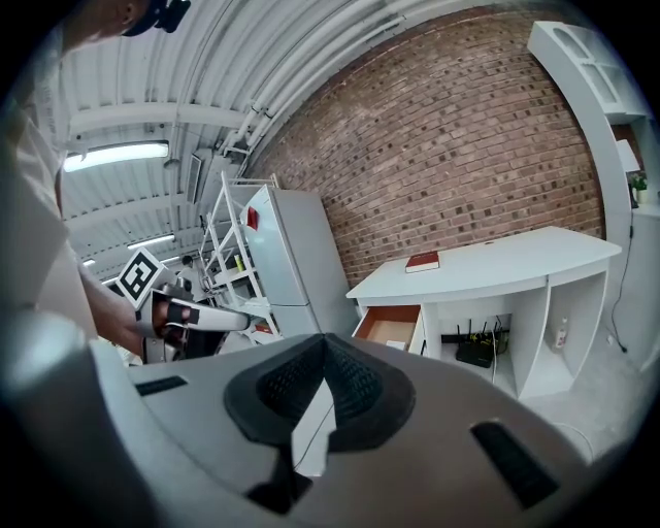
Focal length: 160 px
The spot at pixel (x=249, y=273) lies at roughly 131.7 centimeters from the camera.
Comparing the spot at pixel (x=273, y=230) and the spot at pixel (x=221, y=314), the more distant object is the spot at pixel (x=273, y=230).
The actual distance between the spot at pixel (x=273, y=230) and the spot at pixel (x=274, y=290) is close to 48.0 centimeters.
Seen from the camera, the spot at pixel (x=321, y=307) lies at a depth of 112.9 centimeters.
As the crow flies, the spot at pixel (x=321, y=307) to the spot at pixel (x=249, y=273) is 71.9 centimeters.
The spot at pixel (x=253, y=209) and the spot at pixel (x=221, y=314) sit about 109.9 centimeters from each other.
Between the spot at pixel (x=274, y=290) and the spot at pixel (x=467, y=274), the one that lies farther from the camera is the spot at pixel (x=274, y=290).
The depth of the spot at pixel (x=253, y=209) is 108.3 centimeters.
